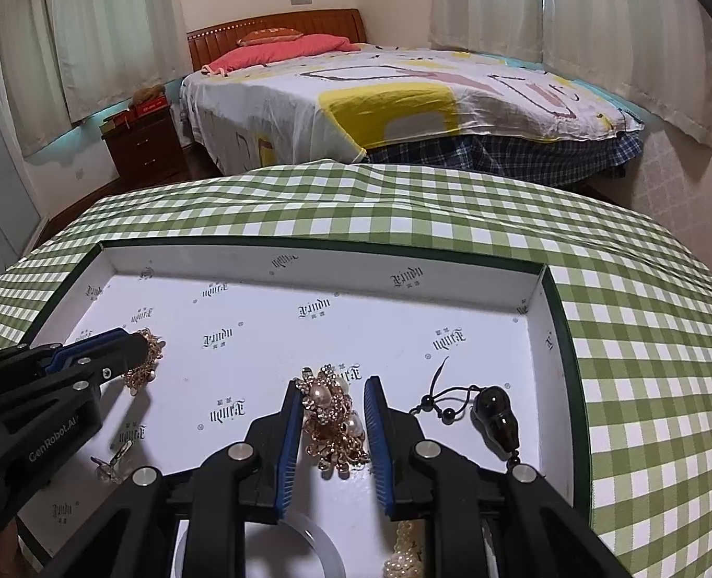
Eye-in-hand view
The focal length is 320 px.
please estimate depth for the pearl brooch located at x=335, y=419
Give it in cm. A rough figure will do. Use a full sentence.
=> Measured from the camera, the pearl brooch located at x=335, y=419 is 13 cm away.
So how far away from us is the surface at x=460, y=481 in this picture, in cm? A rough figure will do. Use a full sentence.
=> From the viewpoint of this photo, the surface at x=460, y=481 is 6 cm away.
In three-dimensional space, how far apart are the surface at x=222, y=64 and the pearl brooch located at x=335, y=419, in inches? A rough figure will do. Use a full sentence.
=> The segment joining the surface at x=222, y=64 and the pearl brooch located at x=335, y=419 has a length of 82 in.
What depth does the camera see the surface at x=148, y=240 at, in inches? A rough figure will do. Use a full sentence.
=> Along the camera's viewing axis, the surface at x=148, y=240 is 8 in out.
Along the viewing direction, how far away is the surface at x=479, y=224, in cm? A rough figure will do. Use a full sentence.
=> In this image, the depth of the surface at x=479, y=224 is roughly 22 cm.
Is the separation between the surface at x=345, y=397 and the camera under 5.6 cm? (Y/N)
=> N
